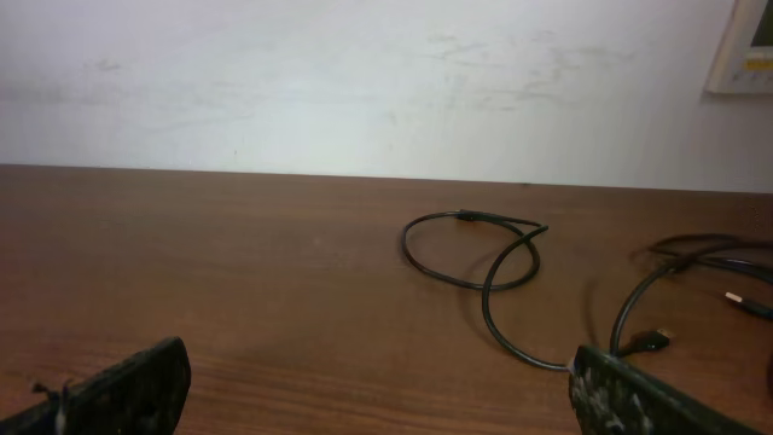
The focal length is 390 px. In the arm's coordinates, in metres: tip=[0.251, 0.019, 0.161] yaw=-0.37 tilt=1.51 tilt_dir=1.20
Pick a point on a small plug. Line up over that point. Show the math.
Small plug: at (658, 335)
Going straight down, the gripper lands: below the image
Offset right in the image: about 0.221 m
Offset up in the image: about 0.171 m
Image right, in the arm's axes = (cos(yaw), sin(yaw)) = (cos(-0.37), sin(-0.37)) = (0.932, -0.362)
Image up, in the arm's axes = (-sin(yaw), cos(yaw)) = (0.362, 0.932)
Move = offset right * image right + offset up * image up = 0.221 * (0.932, -0.362) + 0.171 * (0.362, 0.932) = (0.268, 0.079) m
New position = tip + move = (0.251, 0.019) + (0.268, 0.079) = (0.519, 0.098) m
Length of the move = sqrt(0.268^2 + 0.079^2) = 0.279 m
Lined up to begin with (within 0.02 m)? 0.279 >= 0.02, so no
